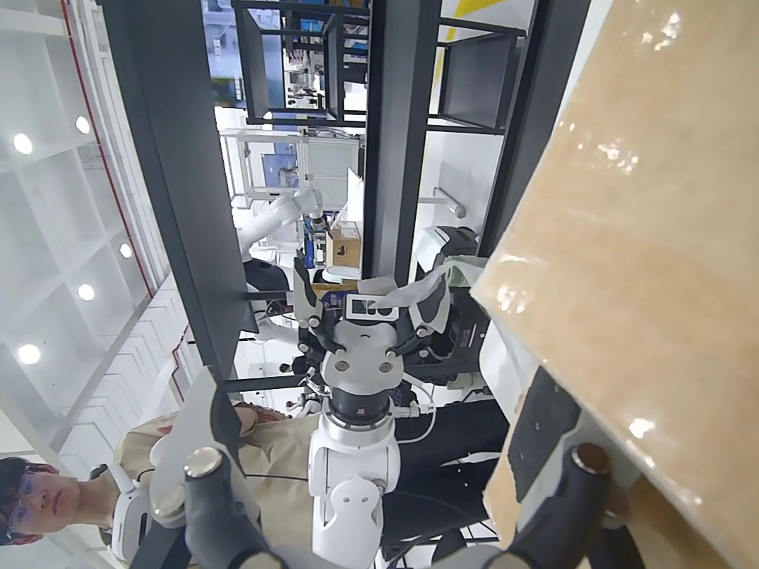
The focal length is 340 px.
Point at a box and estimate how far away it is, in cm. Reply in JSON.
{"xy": [344, 240], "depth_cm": 144.9}
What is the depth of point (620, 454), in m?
0.07
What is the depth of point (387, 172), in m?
0.58
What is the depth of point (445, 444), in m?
0.84
